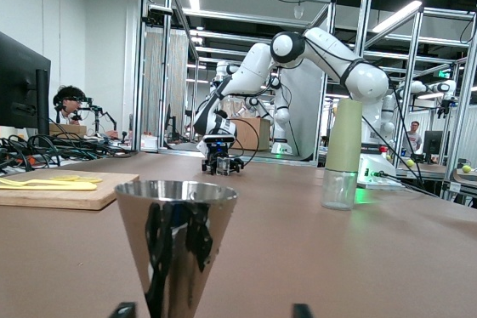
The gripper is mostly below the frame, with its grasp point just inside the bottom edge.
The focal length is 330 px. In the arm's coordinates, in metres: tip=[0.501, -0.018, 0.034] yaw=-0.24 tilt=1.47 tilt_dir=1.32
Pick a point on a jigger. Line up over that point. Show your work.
Jigger: pixel (176, 237)
Where the gripper would land: below the image
Offset right in the image ~ -0.014 m
Offset up in the image ~ -0.043 m (measured in the arm's xy plane; from this camera angle, the point appears above the landing spot)
Image right, in the arm's axes = (cos(yaw), sin(yaw)) = (cos(-0.24), sin(-0.24)) = (0.971, -0.238)
Image up, in the arm's axes = (-sin(yaw), cos(yaw)) = (0.238, 0.971)
Move = offset right * image right + offset up * image up = -0.014 * (0.971, -0.238) + (-0.043) * (0.238, 0.971) = (-0.024, -0.038) m
Target = tip + move = (0.501, -0.018) + (-0.024, -0.038) = (0.477, -0.056) m
Distance to move = sqrt((-0.024)**2 + (-0.038)**2) = 0.045 m
Already lined up (within 0.02 m)? 0.045 >= 0.02, so no
